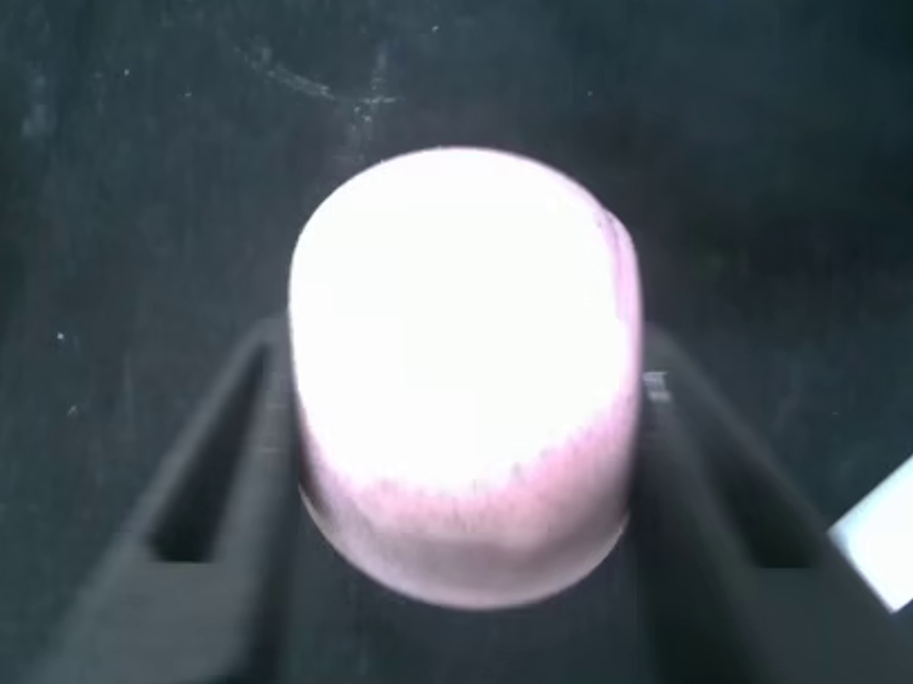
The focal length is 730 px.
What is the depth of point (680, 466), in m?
0.089
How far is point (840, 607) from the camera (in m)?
0.071
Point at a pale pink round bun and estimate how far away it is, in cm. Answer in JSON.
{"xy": [462, 364], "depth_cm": 9.1}
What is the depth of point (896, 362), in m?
0.136
